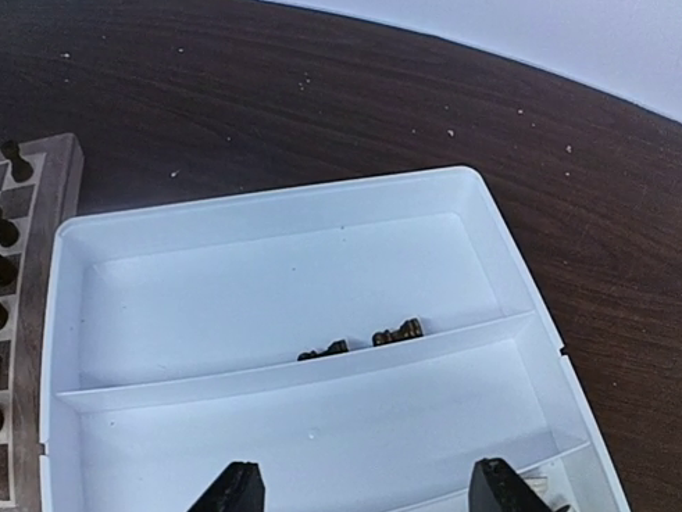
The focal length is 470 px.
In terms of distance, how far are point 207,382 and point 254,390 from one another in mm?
28

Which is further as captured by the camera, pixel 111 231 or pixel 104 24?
pixel 104 24

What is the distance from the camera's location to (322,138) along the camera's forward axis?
0.37 metres

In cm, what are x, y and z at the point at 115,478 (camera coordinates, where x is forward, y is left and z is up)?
(21.0, 11.8, -11.7)

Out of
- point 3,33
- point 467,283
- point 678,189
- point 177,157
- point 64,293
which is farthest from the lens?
point 3,33

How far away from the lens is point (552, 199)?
0.35 metres

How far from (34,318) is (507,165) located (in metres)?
0.36

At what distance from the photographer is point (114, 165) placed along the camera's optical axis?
0.34m

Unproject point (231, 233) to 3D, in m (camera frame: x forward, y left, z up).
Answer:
(0.290, 0.069, 0.014)

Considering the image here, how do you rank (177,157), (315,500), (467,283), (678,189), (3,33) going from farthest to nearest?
(3,33), (678,189), (177,157), (467,283), (315,500)

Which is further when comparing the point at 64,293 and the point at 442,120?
the point at 442,120

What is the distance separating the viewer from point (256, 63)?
1.385 feet

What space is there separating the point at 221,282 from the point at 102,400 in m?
0.10

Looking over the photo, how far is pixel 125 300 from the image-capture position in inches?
10.57

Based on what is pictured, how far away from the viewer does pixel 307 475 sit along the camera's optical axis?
22.2cm

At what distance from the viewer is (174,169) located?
1.103 feet

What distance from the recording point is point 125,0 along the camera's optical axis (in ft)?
1.64

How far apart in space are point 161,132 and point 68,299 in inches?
6.76

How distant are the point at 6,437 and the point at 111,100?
304mm

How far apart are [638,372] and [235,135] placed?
1.131 ft

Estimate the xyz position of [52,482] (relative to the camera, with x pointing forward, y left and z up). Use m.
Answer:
(0.173, 0.134, -0.106)

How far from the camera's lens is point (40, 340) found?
227 mm

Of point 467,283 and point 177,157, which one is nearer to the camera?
point 467,283
